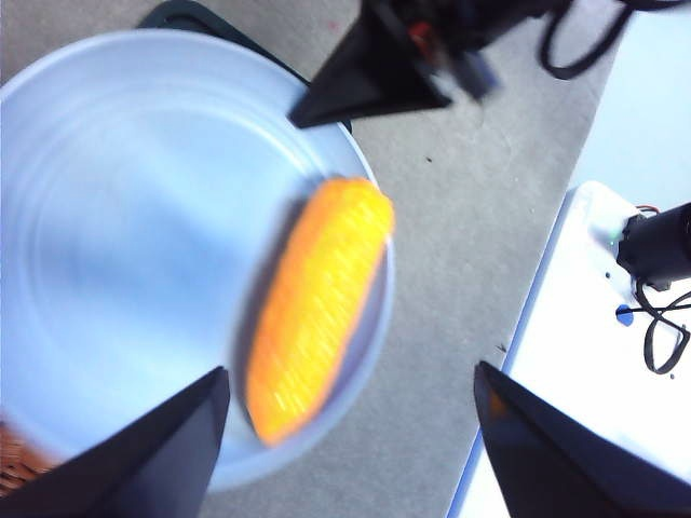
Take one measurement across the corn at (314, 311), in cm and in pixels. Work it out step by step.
Actual size: about 5.3 cm
Opposite edges: (267, 293), (356, 327)
Size in pixels = sqrt((356 - 267)^2 + (327 - 293)^2) = 95 px
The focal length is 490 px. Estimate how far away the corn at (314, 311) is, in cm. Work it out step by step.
Depth = focal length * actual size / size in pixels = 490 * 5.3 / 95 = 27.3 cm
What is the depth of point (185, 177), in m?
0.252
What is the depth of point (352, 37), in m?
0.244
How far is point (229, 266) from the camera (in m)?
0.262
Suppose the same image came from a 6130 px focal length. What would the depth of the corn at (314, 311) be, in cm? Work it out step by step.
Depth = focal length * actual size / size in pixels = 6130 * 5.3 / 95 = 342.0 cm
